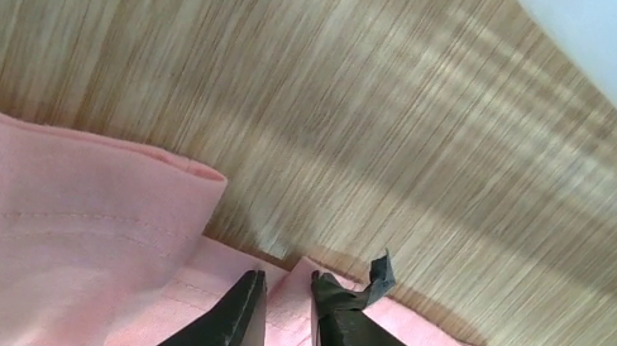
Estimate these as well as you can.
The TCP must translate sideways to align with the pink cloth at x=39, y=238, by 6.4 centimeters to the left.
